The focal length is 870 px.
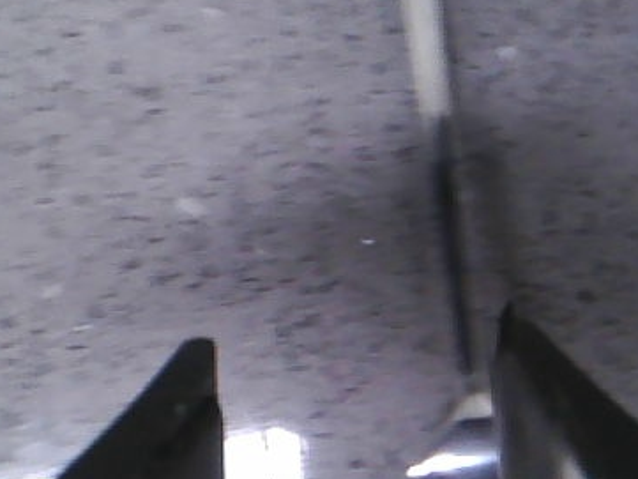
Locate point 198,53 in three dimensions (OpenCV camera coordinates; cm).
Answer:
(-3.0, -4.6, 21.5)

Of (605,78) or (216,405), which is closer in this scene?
(216,405)

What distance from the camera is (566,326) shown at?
21.3 cm

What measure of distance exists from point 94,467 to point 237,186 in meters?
0.13

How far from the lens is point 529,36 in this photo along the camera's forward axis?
0.21 metres

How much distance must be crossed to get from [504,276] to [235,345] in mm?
67

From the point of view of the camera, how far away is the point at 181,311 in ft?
0.71

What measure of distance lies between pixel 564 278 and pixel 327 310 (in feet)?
0.19

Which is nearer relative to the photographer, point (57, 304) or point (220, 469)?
point (220, 469)

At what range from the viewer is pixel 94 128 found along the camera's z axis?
0.708 ft

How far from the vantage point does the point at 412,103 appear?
0.701 feet

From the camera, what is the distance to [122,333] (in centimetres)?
21.6

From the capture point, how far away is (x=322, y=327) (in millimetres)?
214

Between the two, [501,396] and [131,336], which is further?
[131,336]

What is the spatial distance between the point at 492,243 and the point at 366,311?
35mm

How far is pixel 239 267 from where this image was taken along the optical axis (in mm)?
215

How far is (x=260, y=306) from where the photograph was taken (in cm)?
21.5

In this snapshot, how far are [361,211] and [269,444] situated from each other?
0.196 ft

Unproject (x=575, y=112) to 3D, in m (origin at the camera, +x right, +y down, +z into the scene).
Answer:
(0.064, -0.031, 0.213)

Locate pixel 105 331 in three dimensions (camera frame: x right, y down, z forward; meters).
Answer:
(-0.052, 0.022, 0.216)

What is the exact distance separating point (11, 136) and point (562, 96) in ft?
0.45
